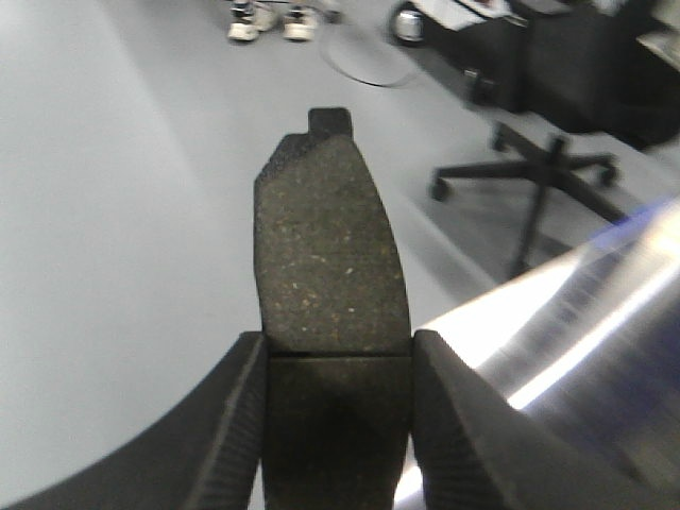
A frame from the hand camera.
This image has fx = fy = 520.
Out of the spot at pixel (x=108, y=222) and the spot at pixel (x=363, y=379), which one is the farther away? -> I think the spot at pixel (x=108, y=222).
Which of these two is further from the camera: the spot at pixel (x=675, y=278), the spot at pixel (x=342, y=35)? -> Farther: the spot at pixel (x=342, y=35)
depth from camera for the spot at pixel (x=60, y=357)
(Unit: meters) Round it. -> 1.2 m, roughly.
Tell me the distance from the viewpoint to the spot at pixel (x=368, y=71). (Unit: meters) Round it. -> It's roughly 2.2 m from the lens.
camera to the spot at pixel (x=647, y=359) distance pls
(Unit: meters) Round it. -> It's 0.3 m away.
